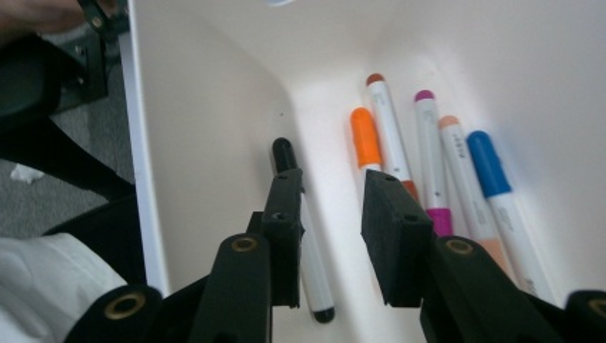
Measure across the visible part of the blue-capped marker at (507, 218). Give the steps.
Real size ≈ 1.5 cm
Opposite edges: (498, 222), (519, 214)
Size in the image = √((519 - 498)² + (222 - 214)²) = 22 px
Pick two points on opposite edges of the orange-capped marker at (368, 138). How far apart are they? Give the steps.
Real size ≈ 1.7 cm
Opposite edges: (355, 141), (377, 137)
Size in the image = √((377 - 355)² + (141 - 137)²) = 22 px
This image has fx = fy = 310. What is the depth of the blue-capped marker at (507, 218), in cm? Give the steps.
Depth = focal length × real size / size in the image = 310 × 1.5 / 22 = 21.1 cm
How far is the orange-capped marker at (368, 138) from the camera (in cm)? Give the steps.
Depth = focal length × real size / size in the image = 310 × 1.7 / 22 = 24.0 cm
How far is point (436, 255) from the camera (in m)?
0.067
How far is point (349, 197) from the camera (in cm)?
23.0
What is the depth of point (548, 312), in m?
0.058
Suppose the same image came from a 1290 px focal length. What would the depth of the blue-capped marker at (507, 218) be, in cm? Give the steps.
Depth = focal length × real size / size in the image = 1290 × 1.5 / 22 = 88.0 cm
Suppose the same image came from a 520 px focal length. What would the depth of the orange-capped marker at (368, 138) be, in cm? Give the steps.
Depth = focal length × real size / size in the image = 520 × 1.7 / 22 = 40.2 cm
